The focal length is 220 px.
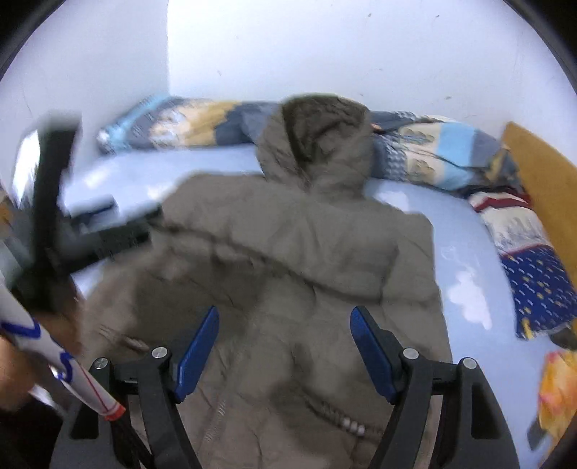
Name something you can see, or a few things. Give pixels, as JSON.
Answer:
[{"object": "orange-yellow cloth", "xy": [557, 390]}]

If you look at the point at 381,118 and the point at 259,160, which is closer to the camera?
the point at 259,160

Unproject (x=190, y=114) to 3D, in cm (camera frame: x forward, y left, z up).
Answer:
(67.7, 36.2, 51.6)

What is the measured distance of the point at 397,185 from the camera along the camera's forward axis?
1.897ft

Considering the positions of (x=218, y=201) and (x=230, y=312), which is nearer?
(x=230, y=312)

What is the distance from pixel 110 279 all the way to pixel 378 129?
0.810 metres

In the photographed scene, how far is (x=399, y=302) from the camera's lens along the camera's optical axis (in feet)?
0.875

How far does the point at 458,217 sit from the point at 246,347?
65.6 centimetres

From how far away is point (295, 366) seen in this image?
203mm

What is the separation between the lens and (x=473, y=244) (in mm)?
422

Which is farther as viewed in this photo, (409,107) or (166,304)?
(409,107)

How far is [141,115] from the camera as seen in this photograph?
0.655m

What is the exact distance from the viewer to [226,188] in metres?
0.353

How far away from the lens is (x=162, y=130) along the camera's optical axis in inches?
25.27

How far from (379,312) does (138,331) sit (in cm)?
29.8

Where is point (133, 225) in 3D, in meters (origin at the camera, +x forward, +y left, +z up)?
(0.134, 0.111, 0.017)

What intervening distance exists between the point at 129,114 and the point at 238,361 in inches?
42.63

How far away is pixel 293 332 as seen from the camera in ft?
0.759
